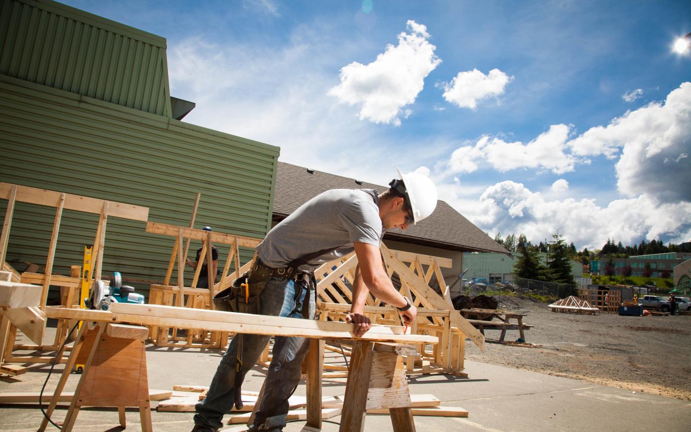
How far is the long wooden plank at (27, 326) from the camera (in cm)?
184.7
